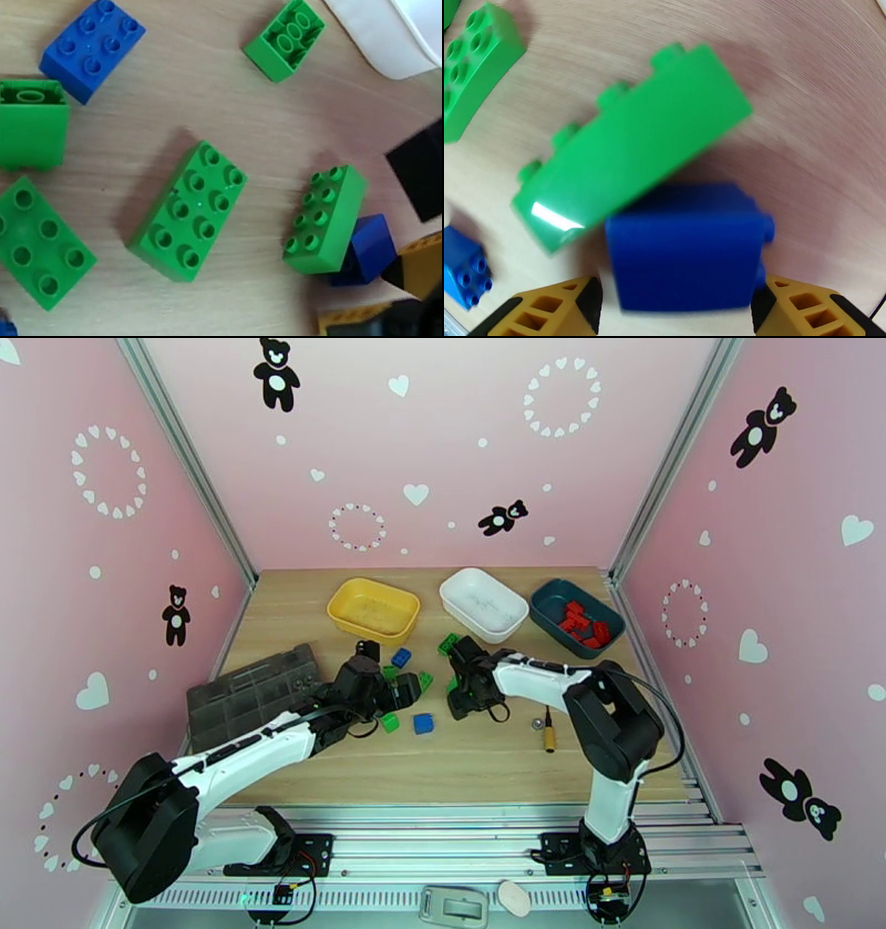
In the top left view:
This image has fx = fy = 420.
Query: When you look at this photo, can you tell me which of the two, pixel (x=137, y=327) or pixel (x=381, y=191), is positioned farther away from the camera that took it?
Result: pixel (x=381, y=191)
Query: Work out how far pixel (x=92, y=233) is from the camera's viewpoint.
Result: 18.8 cm
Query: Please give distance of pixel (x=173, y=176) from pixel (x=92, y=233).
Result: 5.0 cm
